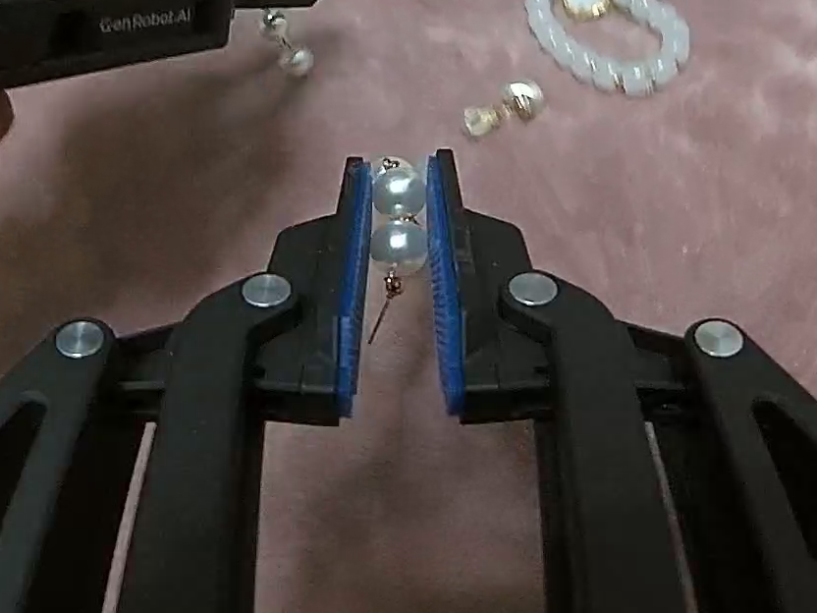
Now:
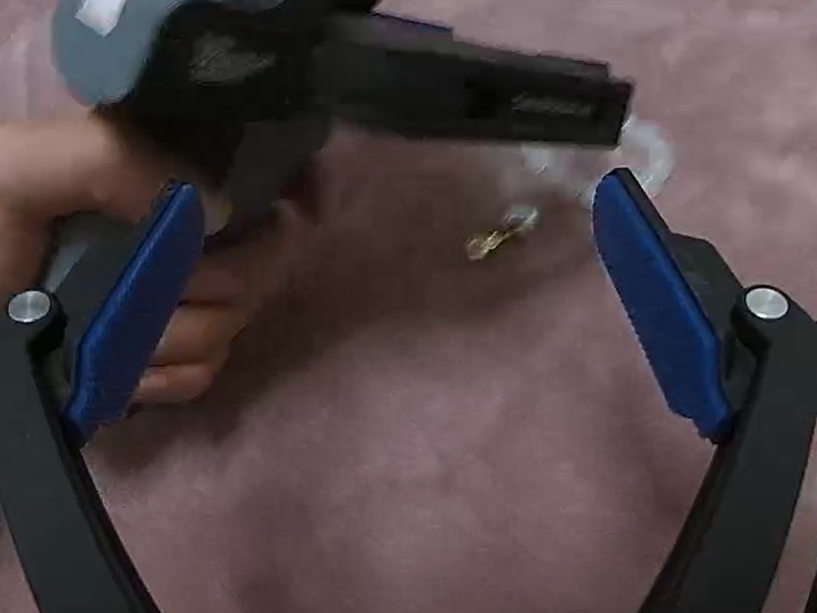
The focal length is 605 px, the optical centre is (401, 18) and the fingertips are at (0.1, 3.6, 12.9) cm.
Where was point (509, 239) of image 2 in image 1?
[513, 113]
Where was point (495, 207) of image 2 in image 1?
[500, 81]
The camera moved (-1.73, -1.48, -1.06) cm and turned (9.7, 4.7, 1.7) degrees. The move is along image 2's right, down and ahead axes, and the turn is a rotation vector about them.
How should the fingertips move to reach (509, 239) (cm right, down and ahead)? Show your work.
Match in image 1: (513, 113)
Lens distortion: too large to triangulate
Estimated depth ≈ 20.4 cm
Right of the camera ≈ 3.9 cm
Down from the camera ≈ 7.9 cm
From the fingertips = (right, down, depth) − fingertips = (3.9, 7.9, 20.4) − (0.1, 3.6, 12.9) = (3.8, 4.3, 7.5) cm
Is that point where the fingertips would close? no
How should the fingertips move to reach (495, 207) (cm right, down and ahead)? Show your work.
Match in image 1: (500, 81)
Lens distortion: too large to triangulate
Estimated depth ≈ 21.8 cm
Right of the camera ≈ 3.5 cm
Down from the camera ≈ 7.1 cm
From the fingertips = (right, down, depth) − fingertips = (3.5, 7.1, 21.8) − (0.1, 3.6, 12.9) = (3.4, 3.5, 8.9) cm
Is that point where the fingertips would close? no
